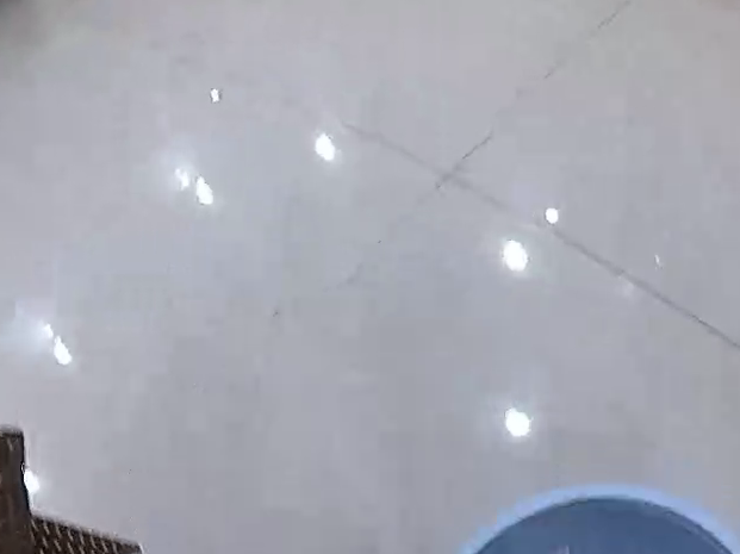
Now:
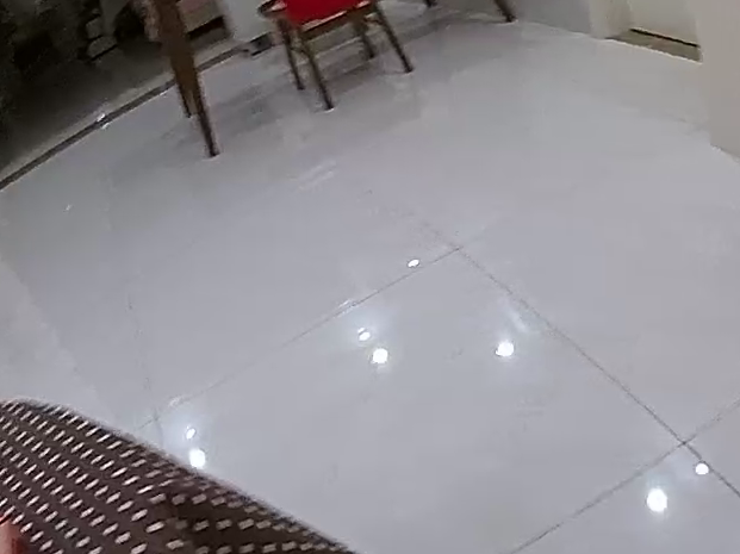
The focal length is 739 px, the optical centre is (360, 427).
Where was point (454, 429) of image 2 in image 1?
[211, 238]
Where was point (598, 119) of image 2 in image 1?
out of view
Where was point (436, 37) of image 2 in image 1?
out of view
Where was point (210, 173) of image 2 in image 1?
out of view
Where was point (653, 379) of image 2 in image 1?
[406, 123]
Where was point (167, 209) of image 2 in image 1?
out of view
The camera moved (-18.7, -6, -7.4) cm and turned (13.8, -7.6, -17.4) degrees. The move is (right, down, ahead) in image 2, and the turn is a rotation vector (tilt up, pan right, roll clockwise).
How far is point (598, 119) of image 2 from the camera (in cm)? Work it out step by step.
In image 1: out of view, so can't triangulate
Estimated depth ≈ 189.9 cm
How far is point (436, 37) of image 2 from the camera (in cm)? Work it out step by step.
In image 1: out of view, so can't triangulate
Estimated depth ≈ 294.5 cm
